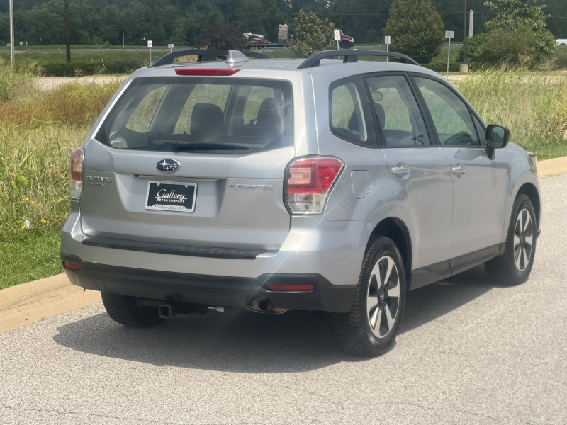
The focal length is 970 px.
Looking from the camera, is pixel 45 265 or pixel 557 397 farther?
pixel 45 265

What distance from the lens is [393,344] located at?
6141mm

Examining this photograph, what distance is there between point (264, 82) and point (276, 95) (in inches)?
4.9

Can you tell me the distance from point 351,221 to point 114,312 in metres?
1.92

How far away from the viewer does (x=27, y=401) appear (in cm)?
511

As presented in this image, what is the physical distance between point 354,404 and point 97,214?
1.91 metres

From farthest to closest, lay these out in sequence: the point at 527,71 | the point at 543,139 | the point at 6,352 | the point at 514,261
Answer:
1. the point at 527,71
2. the point at 543,139
3. the point at 514,261
4. the point at 6,352

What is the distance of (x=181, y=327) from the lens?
667 centimetres

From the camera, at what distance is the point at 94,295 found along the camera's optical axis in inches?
291

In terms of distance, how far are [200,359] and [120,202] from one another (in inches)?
42.1

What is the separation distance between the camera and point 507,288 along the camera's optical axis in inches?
309

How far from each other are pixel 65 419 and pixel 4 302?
2166 millimetres

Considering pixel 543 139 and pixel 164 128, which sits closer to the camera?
pixel 164 128

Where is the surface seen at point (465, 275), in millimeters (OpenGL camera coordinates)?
(1565, -540, -8344)

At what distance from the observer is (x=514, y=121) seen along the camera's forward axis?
770 inches

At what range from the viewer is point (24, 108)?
18188 mm

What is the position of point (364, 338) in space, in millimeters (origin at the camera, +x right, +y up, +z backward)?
(479, -742, -5719)

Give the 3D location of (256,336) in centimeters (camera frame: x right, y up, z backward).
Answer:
(-18, -82, -636)

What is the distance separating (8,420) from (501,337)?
316 centimetres

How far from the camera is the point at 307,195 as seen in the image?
524 cm

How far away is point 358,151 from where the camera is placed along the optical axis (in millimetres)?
5645

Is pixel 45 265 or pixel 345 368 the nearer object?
pixel 345 368

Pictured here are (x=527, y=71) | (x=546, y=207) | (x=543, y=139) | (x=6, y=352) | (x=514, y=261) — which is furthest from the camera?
(x=527, y=71)
